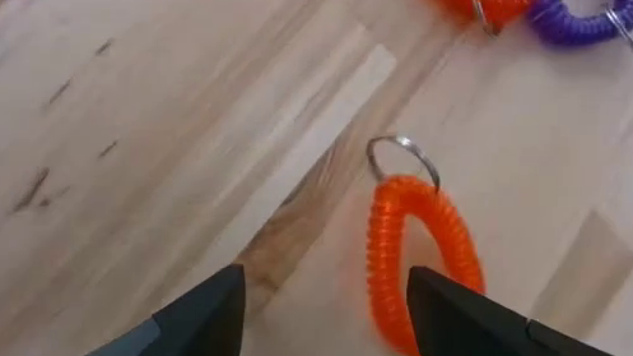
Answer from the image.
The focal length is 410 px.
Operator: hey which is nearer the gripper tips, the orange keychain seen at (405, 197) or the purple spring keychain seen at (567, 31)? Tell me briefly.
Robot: The orange keychain.
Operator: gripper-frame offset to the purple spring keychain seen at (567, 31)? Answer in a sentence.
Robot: It's 0.090 m to the right, 0.068 m up and 0.070 m forward in the gripper's frame.
